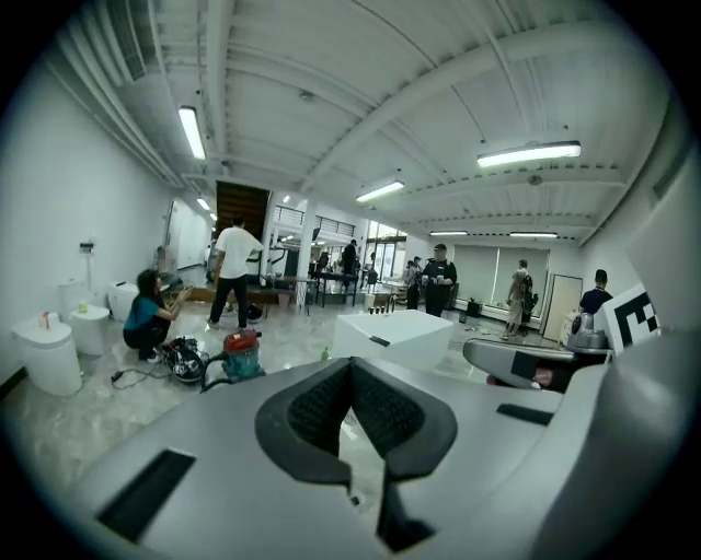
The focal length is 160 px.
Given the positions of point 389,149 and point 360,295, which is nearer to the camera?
point 389,149

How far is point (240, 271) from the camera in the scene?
6.534 feet

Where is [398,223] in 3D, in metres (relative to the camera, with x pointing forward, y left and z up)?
(5.046, -1.525, 1.730)

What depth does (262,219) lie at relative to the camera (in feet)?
13.154

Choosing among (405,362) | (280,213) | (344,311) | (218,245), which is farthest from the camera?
(280,213)

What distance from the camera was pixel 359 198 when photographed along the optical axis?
127.66 inches

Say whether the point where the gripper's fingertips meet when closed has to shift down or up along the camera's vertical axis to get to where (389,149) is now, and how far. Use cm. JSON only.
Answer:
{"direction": "up", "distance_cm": 191.9}

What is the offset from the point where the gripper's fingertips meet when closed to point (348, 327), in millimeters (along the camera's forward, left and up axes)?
(1495, 23, -446)

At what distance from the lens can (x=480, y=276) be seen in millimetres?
4786

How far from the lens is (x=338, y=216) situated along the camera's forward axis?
517.2cm

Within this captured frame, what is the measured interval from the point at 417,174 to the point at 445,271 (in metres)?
1.792

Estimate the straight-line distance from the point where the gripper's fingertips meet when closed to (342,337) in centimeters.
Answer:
168.2

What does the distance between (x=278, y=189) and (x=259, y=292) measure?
2.322 metres

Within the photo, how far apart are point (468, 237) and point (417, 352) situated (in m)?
5.179

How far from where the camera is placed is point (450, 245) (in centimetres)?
531.7

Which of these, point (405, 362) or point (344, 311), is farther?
point (344, 311)

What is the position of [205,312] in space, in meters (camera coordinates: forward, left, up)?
(2.284, 2.491, -0.599)

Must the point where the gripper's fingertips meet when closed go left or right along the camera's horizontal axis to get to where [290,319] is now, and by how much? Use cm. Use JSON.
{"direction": "left", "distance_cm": 108.4}

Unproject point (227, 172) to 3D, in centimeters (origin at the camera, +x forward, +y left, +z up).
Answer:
(237.8, 231.5, 198.9)

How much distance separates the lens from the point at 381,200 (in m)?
3.978

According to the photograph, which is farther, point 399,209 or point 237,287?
point 399,209

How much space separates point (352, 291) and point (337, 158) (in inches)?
133.44

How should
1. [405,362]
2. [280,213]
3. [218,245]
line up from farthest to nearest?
1. [280,213]
2. [218,245]
3. [405,362]

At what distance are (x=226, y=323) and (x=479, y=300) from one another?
687.9 centimetres

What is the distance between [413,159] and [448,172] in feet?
2.271

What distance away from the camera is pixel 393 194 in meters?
3.603

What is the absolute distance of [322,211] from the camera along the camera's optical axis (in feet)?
16.314
